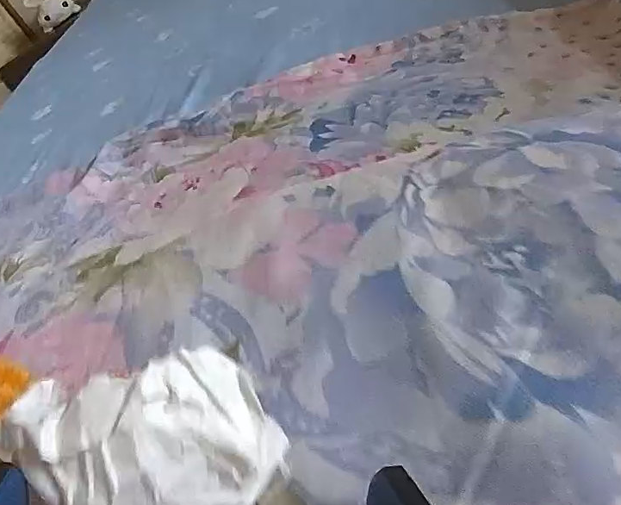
Q1. In this picture, how far from the camera is the surface at column 201, row 444?
[A] 170 millimetres
[B] 107 millimetres
A1. B

Q2. In this picture, how far from the camera is the surface at column 165, row 167?
[A] 457 millimetres
[B] 209 millimetres
[C] 2184 millimetres
[D] 999 millimetres
A2. A

Q3. In this picture, how far from the camera is the surface at column 437, row 183?
[A] 2125 millimetres
[B] 968 millimetres
[C] 441 millimetres
[D] 201 millimetres
A3. D

Q4. In this picture, how far from the camera is the surface at column 245, row 169?
[A] 879 millimetres
[B] 402 millimetres
A4. B

